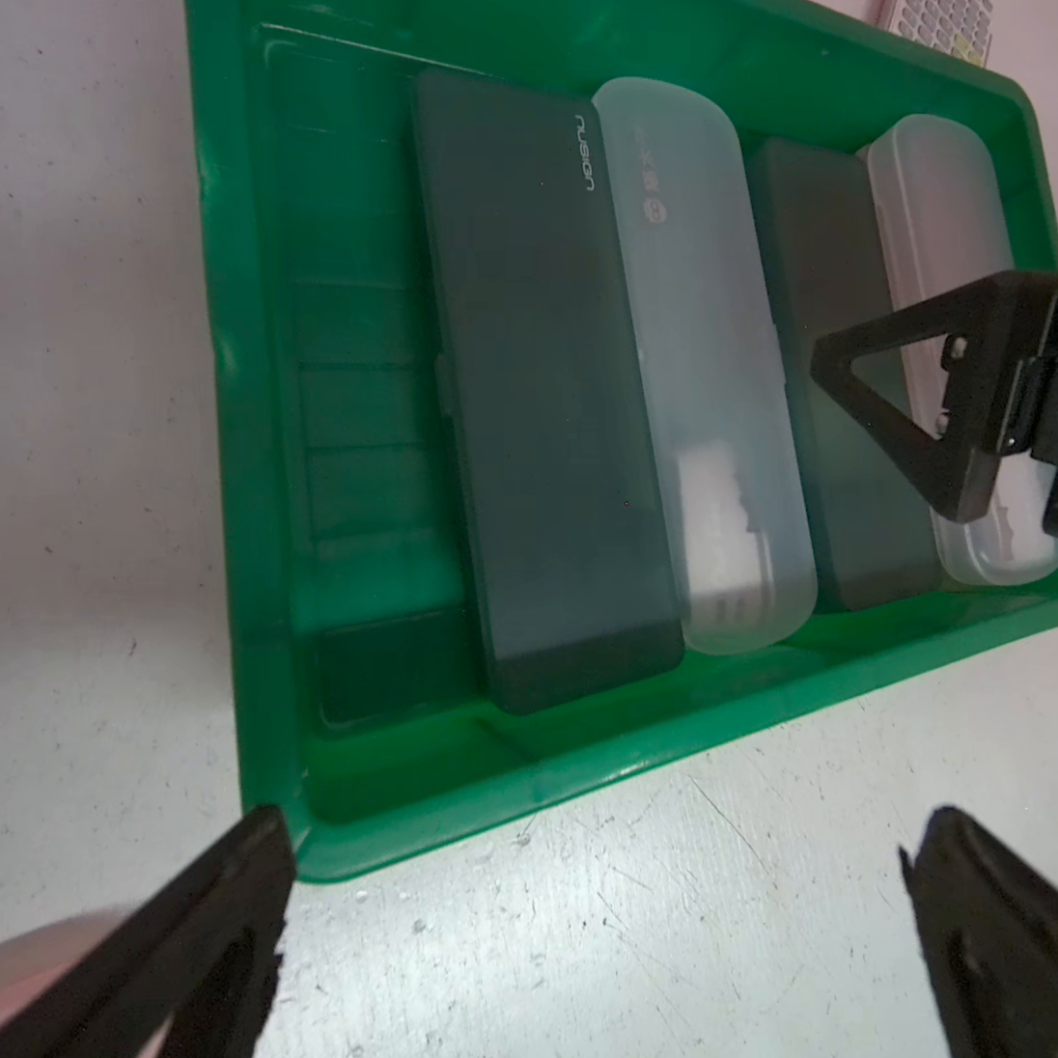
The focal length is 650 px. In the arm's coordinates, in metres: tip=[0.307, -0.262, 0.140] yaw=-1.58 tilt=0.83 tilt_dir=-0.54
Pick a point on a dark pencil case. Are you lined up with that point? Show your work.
Dark pencil case: pixel (542, 391)
Spot straight below the gripper: (458, 761)
Error right in the image ≈ 0.031 m
Error up in the image ≈ 0.102 m
Image right, in the arm's axes = (cos(yaw), sin(yaw)) = (cos(-1.58), sin(-1.58)) = (-0.009, -1.000)
Image up, in the arm's axes = (-sin(yaw), cos(yaw)) = (1.000, -0.009)
Move = error right · image right + error up · image up = 0.031 · (-0.009, -1.000) + 0.102 · (1.000, -0.009) = (0.102, -0.032) m
New position = tip + move = (0.307, -0.262) + (0.102, -0.032) = (0.409, -0.294) m
Distance to move = √(0.102² + (-0.032)²) = 0.107 m
Lined up (within 0.02 m)? 0.107 ≥ 0.02, so no
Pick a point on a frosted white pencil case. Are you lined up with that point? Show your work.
Frosted white pencil case: pixel (704, 359)
Spot straight below the gripper: (458, 761)
Error right in the image ≈ 0.101 m
Error up in the image ≈ 0.127 m
Image right, in the arm's axes = (cos(yaw), sin(yaw)) = (cos(-1.58), sin(-1.58)) = (-0.009, -1.000)
Image up, in the arm's axes = (-sin(yaw), cos(yaw)) = (1.000, -0.009)
Move = error right · image right + error up · image up = 0.101 · (-0.009, -1.000) + 0.127 · (1.000, -0.009) = (0.126, -0.102) m
New position = tip + move = (0.307, -0.262) + (0.126, -0.102) = (0.433, -0.364) m
Distance to move = √(0.126² + (-0.102)²) = 0.162 m
Lined up (within 0.02 m)? 0.162 ≥ 0.02, so no
